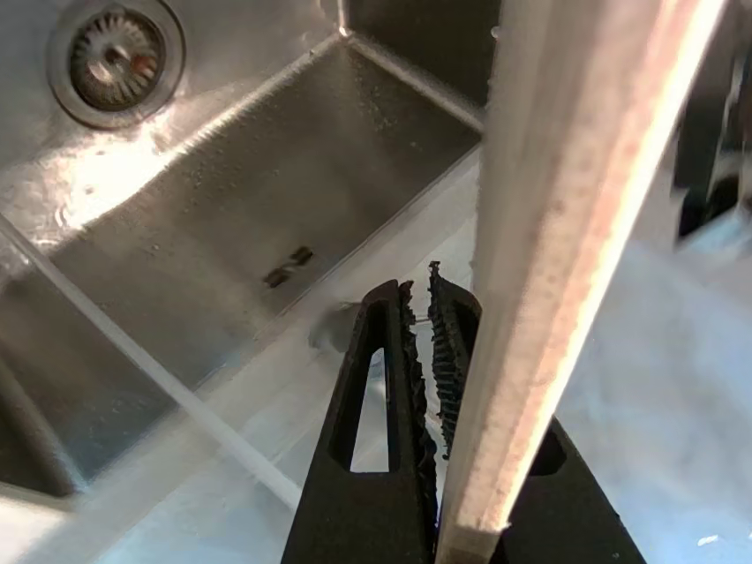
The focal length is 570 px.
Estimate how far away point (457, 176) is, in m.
0.552
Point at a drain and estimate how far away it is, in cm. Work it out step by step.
Location: (114, 64)
Edges: (47, 64), (182, 64)
Size in the image = 182 - 47 = 135 px
Physical size ≈ 11.2 cm
Depth = focal length * physical size / size in the image = 570 * 11.2 / 135 = 47.3 cm
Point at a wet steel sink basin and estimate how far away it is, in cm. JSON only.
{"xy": [196, 208], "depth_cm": 53.3}
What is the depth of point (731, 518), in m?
0.500
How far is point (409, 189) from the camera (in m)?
0.548
